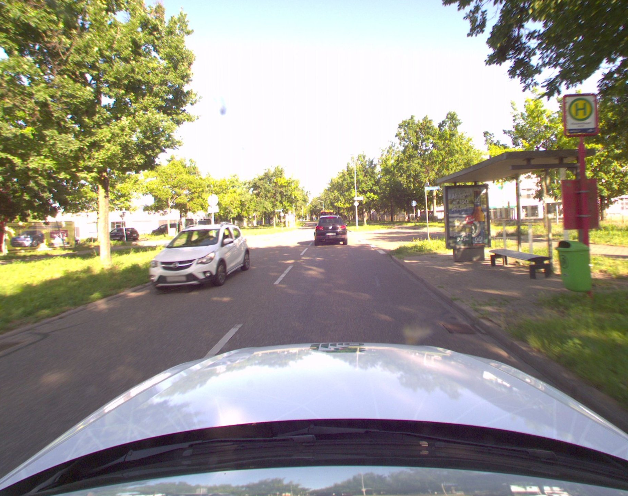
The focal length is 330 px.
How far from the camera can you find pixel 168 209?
38875mm

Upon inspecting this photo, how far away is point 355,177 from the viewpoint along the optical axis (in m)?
41.1

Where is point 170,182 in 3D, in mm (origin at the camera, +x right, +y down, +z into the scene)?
(-15932, -7284, 37719)

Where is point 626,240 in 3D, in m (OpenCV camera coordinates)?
(10.79, -0.24, 10.88)

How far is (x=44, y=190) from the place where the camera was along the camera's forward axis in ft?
60.7

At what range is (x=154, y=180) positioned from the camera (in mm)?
37732

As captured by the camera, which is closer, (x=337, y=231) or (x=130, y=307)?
(x=130, y=307)

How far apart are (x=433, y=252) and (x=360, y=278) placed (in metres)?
4.95

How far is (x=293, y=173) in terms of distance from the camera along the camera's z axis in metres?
48.3

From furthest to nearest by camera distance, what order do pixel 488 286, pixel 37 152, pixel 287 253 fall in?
pixel 287 253 → pixel 37 152 → pixel 488 286

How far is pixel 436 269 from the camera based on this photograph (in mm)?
8796

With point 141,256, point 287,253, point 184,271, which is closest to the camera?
point 184,271

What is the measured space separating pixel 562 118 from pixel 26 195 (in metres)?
22.0

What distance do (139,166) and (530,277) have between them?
1279cm

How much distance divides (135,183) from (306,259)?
23.6 meters

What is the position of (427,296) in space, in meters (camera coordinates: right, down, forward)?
(2.28, 0.95, 6.61)

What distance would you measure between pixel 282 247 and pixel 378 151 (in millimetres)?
49560

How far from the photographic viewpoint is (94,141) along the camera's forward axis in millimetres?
10300

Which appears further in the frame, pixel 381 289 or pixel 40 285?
pixel 40 285

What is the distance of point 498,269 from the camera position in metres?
8.07

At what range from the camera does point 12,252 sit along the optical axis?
67.2ft

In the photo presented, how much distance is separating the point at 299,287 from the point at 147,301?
3.18 metres
